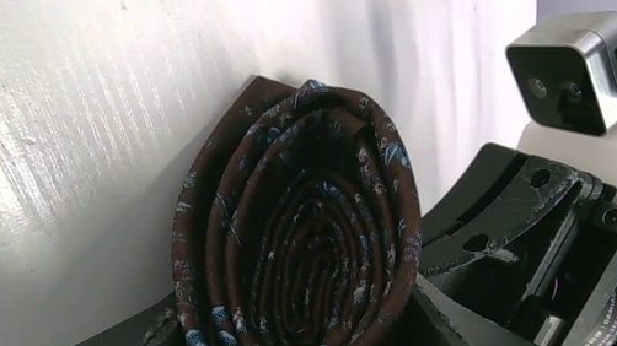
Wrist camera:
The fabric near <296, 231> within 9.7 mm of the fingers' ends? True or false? False
